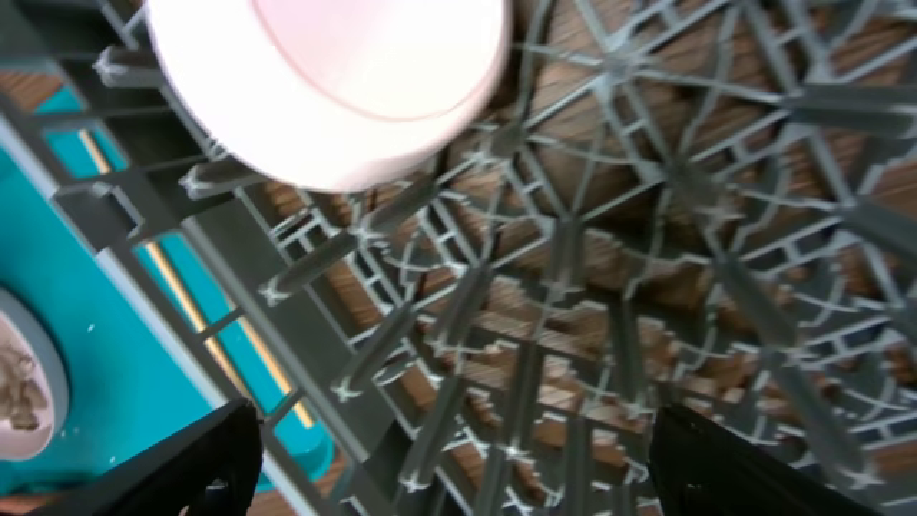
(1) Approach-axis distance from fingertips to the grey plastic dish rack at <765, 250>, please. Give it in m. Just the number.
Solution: 0.120
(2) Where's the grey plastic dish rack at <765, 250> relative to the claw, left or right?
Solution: right
